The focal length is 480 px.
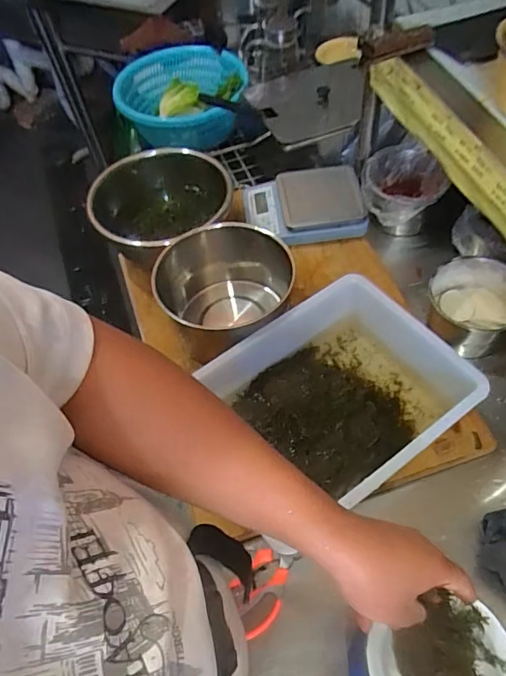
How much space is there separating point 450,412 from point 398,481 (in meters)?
0.130

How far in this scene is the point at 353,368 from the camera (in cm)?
74.0

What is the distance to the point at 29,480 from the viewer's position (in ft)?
0.768

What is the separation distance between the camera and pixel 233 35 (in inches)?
66.05

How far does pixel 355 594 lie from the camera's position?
34.1 centimetres

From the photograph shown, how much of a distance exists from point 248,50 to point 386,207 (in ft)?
2.657

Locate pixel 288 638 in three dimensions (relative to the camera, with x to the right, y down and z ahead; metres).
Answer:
(0.046, 0.384, 0.562)

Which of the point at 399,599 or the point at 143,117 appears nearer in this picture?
the point at 399,599

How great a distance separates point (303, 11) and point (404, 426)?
1.330m

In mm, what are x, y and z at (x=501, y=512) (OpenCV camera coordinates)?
(340, 240, 609)

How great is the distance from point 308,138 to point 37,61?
176.4cm

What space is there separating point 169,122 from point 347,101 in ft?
1.456

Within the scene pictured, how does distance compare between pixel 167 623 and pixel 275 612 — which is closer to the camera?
pixel 167 623

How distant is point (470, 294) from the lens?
835mm

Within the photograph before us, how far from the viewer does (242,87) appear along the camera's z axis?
1287mm

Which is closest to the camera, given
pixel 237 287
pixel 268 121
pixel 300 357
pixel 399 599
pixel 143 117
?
pixel 399 599

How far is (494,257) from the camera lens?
81.6cm

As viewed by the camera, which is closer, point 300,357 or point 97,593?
point 97,593

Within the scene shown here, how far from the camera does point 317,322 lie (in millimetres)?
753

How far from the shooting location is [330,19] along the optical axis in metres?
1.461

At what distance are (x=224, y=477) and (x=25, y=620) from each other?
162 millimetres

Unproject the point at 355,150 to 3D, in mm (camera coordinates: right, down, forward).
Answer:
(222, -384, 1069)

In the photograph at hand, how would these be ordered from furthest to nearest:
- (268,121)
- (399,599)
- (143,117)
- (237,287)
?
(143,117) → (268,121) → (237,287) → (399,599)
